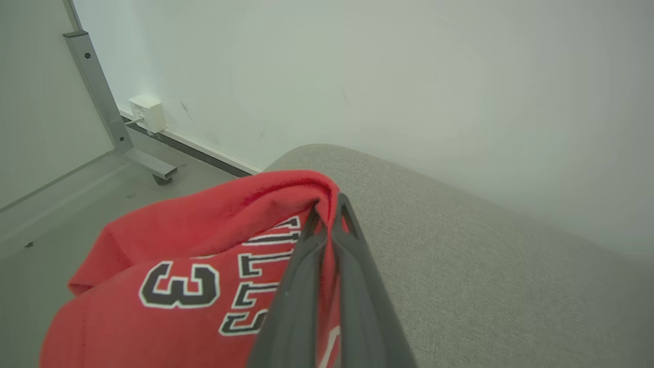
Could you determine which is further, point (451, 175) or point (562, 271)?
point (451, 175)

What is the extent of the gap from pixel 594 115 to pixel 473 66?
197mm

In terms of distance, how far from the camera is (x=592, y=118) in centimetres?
35.9

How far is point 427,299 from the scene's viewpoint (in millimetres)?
237

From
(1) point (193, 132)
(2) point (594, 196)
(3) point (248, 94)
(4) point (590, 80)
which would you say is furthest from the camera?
(1) point (193, 132)

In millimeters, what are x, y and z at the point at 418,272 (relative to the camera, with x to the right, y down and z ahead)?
(96, 81, 260)

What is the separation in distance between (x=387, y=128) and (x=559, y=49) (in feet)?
0.900

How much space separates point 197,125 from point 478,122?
2.247 ft

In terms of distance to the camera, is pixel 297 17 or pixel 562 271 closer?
pixel 562 271

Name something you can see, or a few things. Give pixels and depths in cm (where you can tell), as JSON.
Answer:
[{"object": "white wall box", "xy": [148, 113], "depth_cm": 71.8}, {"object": "caster", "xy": [162, 181]}]

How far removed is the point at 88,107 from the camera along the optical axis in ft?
1.888

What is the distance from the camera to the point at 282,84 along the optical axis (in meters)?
0.526

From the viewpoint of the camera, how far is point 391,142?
19.82 inches

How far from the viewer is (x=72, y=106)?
55.3cm

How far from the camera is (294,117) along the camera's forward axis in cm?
55.8

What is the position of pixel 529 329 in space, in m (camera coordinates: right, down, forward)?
(0.192, 0.127, 0.226)

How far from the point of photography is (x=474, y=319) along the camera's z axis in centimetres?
22.7

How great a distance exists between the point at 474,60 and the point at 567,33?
0.389ft
